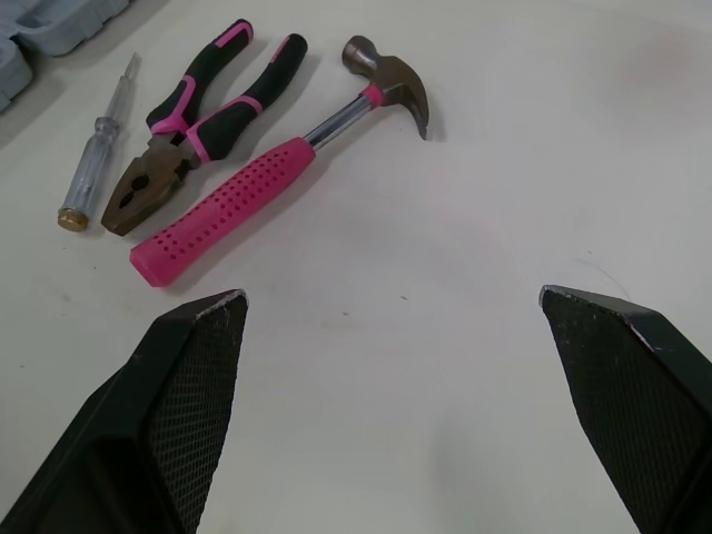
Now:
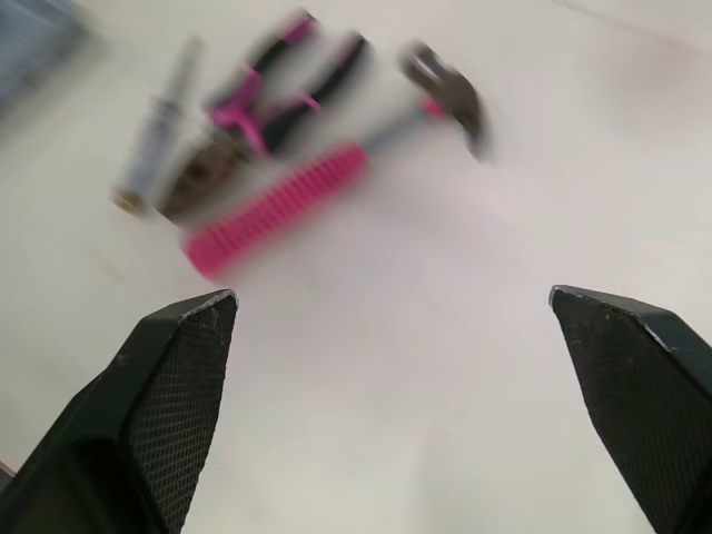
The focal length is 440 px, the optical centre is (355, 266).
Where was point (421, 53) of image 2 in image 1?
[359, 46]
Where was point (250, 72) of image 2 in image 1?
[190, 81]
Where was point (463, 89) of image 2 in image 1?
[403, 71]
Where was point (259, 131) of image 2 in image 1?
[203, 137]
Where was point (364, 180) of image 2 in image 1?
[313, 174]
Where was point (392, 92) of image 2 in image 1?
[336, 88]
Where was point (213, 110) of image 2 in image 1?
[154, 122]
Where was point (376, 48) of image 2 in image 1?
[319, 49]
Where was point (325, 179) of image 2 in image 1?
[271, 175]
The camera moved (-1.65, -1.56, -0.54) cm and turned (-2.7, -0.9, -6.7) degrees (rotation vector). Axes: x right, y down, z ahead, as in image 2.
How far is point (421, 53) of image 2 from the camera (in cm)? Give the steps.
Match in image 1: (359, 46)
Lens distortion: small
Corrected for the turn = (359, 46) rotated by (2.7, 0.9, 6.7) degrees = (394, 22)
Shift in y = 22 − 53 = -31 px
Pixels from centre = 22 − 266 = -244 px
Depth = (focal length × move down − pixels from centre × move ahead) / shift = (440 × (-1.56) − (-244) × (-0.54)) / (-31) = (-686.4 − 131.76) / (-31) = -818.16 / (-31) = 26.4 cm
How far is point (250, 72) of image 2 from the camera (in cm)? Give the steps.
Match in image 1: (190, 81)
Lens distortion: small
Corrected for the turn = (190, 81) rotated by (2.7, 0.9, 6.7) degrees = (219, 39)
Shift in y = 39 − 72 = -33 px
Pixels from centre = 39 − 266 = -227 px
Depth = (focal length × move down − pixels from centre × move ahead) / shift = (440 × (-1.56) − (-227) × (-0.54)) / (-33) = (-686.4 − 122.58) / (-33) = -808.98 / (-33) = 24.5 cm
